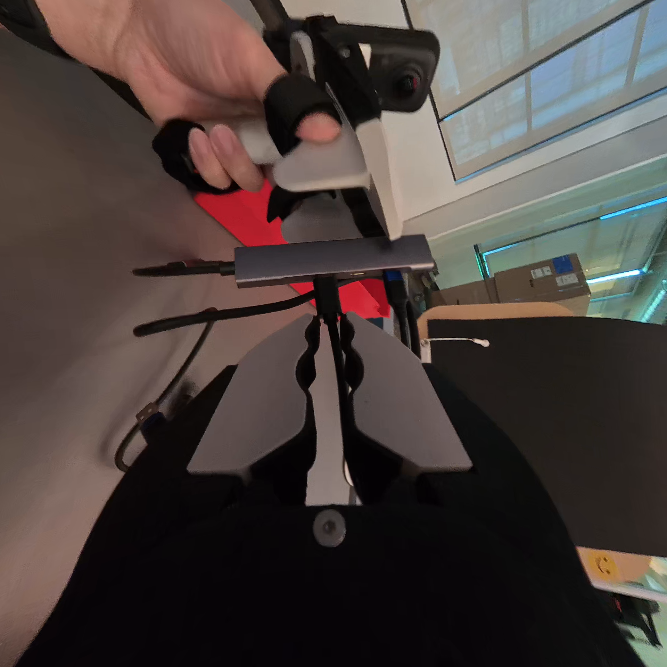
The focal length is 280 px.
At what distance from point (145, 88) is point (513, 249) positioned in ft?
15.88

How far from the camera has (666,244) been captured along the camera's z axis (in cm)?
354.8

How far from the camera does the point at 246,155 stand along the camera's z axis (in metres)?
0.17

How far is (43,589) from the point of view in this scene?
16.6cm

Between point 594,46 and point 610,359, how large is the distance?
126.13 inches

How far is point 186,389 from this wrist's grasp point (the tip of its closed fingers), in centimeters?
18.3

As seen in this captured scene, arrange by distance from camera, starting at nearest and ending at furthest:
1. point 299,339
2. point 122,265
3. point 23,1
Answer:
1. point 299,339
2. point 23,1
3. point 122,265

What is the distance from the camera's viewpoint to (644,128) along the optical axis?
8.000 ft

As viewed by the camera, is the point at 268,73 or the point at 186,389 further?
the point at 186,389

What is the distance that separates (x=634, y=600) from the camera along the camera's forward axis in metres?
3.65

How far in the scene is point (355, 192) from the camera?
0.17 metres

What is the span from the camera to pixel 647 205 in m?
3.24

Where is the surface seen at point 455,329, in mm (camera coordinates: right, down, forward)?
(193, -6, 442)

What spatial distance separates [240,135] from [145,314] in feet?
0.54

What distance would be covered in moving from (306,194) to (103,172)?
7.21 inches

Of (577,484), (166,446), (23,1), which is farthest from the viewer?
(577,484)

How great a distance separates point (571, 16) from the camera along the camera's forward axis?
1.98 m

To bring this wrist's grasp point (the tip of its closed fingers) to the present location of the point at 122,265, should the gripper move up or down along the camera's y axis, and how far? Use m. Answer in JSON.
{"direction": "up", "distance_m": 0.049}

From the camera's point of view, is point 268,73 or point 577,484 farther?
point 577,484

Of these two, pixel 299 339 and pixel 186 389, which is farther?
pixel 186 389

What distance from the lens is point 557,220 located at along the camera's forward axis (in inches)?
139.32

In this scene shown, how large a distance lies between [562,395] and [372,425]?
42.7 centimetres

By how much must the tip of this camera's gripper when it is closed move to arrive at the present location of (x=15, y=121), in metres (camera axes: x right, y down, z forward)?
(-0.217, -0.139, 0.047)

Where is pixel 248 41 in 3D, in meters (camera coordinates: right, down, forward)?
(-0.040, -0.139, 0.133)

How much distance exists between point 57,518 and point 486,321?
507mm

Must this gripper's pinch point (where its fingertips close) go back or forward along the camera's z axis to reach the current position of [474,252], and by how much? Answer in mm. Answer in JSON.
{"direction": "forward", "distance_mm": 3928}

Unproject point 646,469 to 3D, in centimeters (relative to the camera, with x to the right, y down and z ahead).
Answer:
(37.2, 16.1, 33.2)
